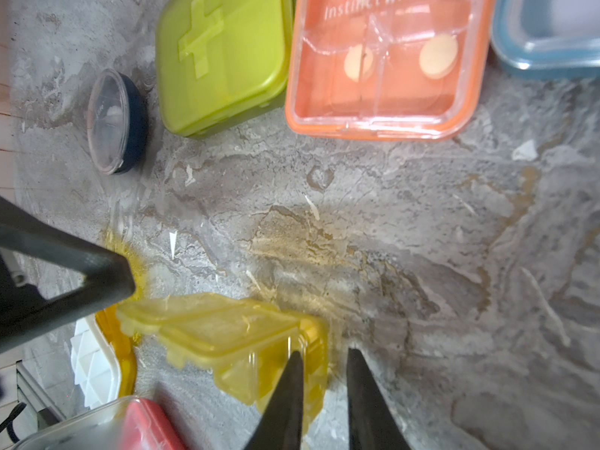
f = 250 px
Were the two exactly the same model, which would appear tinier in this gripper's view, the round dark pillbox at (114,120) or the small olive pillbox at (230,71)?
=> the round dark pillbox
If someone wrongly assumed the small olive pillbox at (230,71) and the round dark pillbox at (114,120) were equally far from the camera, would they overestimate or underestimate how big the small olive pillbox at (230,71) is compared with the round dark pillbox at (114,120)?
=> overestimate
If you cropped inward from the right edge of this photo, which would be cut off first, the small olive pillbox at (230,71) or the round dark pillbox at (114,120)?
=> the small olive pillbox
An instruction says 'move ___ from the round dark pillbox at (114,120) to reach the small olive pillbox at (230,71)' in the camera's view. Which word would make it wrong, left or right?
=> left
